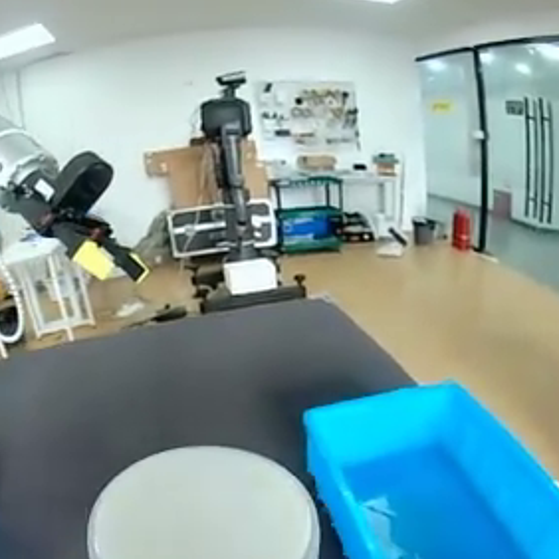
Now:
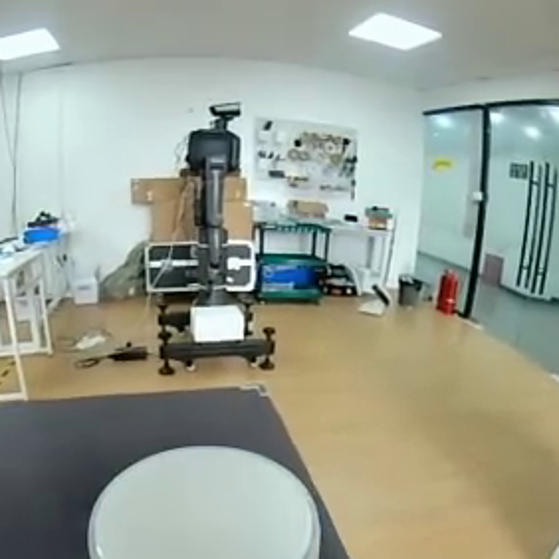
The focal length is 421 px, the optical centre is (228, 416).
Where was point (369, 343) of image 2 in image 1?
[392, 283]
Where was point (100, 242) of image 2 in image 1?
[120, 217]
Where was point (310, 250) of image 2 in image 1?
[324, 202]
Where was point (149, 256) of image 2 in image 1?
[173, 224]
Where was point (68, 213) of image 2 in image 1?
hidden
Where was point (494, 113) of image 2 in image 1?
[484, 54]
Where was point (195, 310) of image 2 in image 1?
[228, 266]
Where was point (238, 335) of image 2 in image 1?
[272, 285]
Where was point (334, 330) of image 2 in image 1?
[357, 273]
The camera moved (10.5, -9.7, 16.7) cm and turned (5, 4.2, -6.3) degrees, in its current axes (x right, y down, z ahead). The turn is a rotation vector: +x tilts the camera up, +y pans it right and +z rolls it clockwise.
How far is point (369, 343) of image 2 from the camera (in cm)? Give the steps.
In image 1: (392, 283)
Lens distortion: too large to triangulate
Depth by eye ≈ 291.1 cm
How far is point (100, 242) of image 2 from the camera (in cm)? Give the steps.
In image 1: (120, 217)
Lens distortion: too large to triangulate
Depth by eye ≈ 373.9 cm
